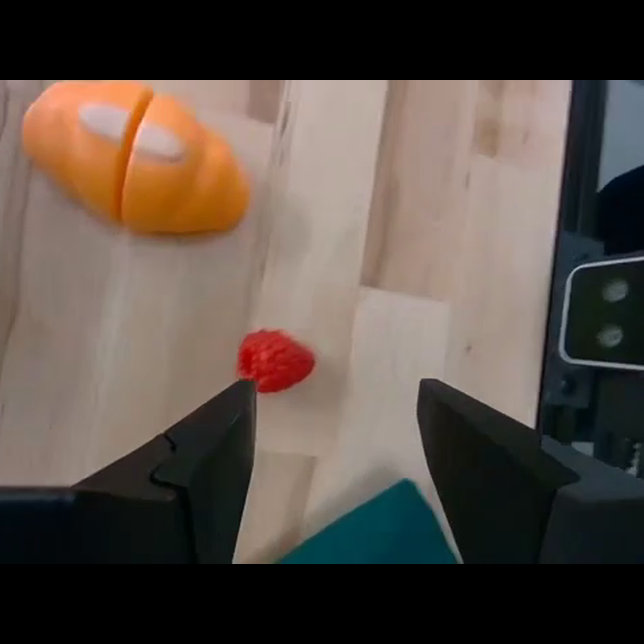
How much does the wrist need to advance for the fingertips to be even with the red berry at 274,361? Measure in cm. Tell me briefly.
Still 4.1 centimeters.
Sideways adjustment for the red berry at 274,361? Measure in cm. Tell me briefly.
Estimate: 2.1 centimeters to the left.
